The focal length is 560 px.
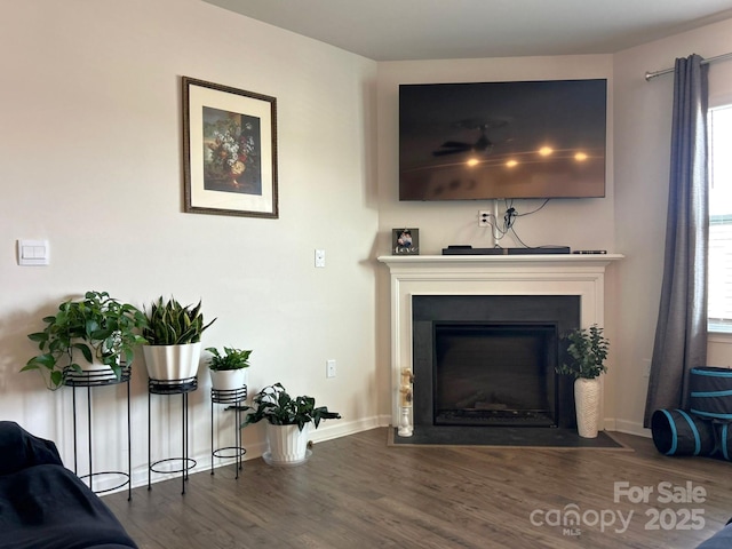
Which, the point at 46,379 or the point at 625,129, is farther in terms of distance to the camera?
the point at 625,129

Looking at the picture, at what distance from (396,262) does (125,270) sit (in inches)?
67.7

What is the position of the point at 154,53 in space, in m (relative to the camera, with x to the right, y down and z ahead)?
(-1.09, -1.15, 2.88)

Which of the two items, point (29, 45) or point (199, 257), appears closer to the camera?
point (29, 45)

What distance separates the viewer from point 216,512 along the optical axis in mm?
2465

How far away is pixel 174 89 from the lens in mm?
2953

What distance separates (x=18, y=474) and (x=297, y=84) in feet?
8.45

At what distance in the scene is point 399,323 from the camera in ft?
12.6

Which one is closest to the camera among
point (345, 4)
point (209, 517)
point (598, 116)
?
point (209, 517)

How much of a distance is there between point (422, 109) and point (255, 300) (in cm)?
169

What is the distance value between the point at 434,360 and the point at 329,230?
3.77ft

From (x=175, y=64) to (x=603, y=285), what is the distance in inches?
117

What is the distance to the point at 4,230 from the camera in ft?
8.04

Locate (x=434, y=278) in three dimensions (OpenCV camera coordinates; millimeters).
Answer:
(463, 27, 3787)

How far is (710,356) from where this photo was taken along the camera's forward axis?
338cm

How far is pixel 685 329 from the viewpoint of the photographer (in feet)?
11.0

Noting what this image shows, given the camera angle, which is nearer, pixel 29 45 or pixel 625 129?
pixel 29 45

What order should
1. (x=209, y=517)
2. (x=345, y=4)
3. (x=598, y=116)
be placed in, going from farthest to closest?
1. (x=598, y=116)
2. (x=345, y=4)
3. (x=209, y=517)

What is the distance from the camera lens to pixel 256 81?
3291 mm

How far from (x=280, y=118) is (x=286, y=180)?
1.23ft

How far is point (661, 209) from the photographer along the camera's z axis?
3578 mm

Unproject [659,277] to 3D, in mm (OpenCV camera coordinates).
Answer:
(1888, 18, 3580)

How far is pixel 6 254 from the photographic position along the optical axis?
2.45m
